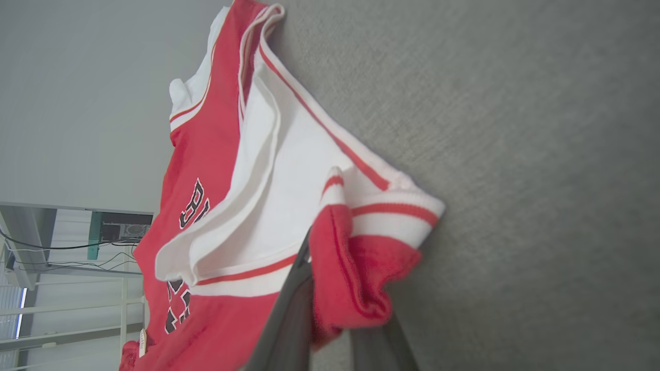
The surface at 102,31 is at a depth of 48.8 centimeters.
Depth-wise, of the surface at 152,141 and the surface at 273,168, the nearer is the surface at 273,168.
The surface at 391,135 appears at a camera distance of 8.4 centimeters.
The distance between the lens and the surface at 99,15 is 46.6 centimeters.
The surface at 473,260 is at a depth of 6.5 centimeters.
